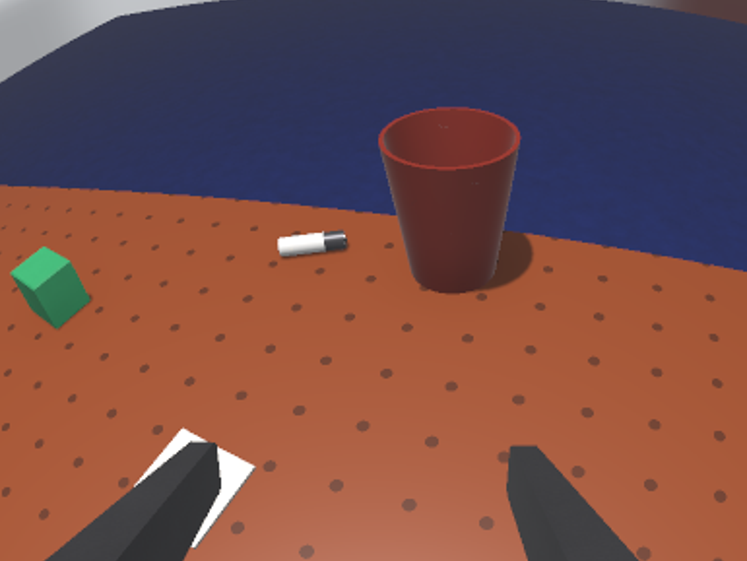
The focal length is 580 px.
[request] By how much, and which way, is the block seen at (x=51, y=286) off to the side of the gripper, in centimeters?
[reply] Best guess: 25.1 centimetres left.
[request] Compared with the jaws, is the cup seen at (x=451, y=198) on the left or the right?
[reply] Right, no doubt.
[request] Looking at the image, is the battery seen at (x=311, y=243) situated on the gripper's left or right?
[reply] My answer: left.
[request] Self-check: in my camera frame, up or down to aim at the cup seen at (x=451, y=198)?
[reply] Go up.
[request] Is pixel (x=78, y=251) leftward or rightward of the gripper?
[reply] It's left for pixel (x=78, y=251).
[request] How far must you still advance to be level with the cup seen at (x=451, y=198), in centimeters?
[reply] Approx. 19.6 centimetres.
